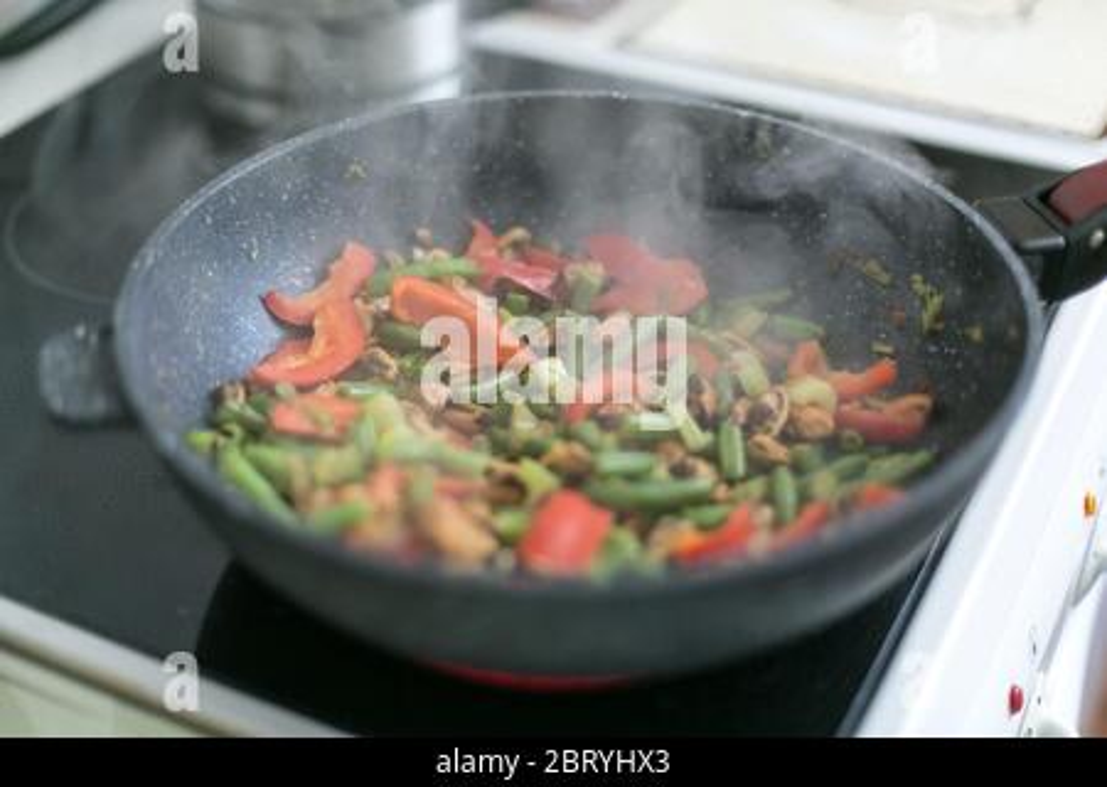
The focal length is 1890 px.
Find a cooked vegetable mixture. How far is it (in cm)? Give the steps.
Location: (559, 458)
Opposite edges: (220, 399), (921, 436)
Apparent span = √((921 - 220)² + (436 - 399)²) = 702 px
Physical span ≈ 23.8 cm
Depth = focal length × physical span / apparent span = 1890 × 23.8 / 702 = 64.1 cm
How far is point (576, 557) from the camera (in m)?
0.553
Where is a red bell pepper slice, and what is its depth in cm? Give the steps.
Location: (451, 306)
Opposite edges: (392, 286), (522, 350)
Apparent span = √((522 - 392)² + (350 - 286)²) = 145 px
Physical span ≈ 5.4 cm
Depth = focal length × physical span / apparent span = 1890 × 5.4 / 145 = 70.4 cm
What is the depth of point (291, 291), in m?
0.722
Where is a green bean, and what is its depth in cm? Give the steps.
Location: (650, 495)
Opposite edges: (589, 495), (712, 490)
Apparent span = √((712 - 589)² + (495 - 490)²) = 123 px
Physical span ≈ 3.9 cm
Depth = focal length × physical span / apparent span = 1890 × 3.9 / 123 = 59.9 cm
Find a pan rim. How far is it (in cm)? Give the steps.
Location: (579, 586)
Opposite edges: (121, 372), (1022, 402)
Apparent span = √((1022 - 121)² + (402 - 372)²) = 901 px
Physical span ≈ 24.9 cm
Depth = focal length × physical span / apparent span = 1890 × 24.9 / 901 = 52.2 cm
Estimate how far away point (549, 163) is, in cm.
77.7
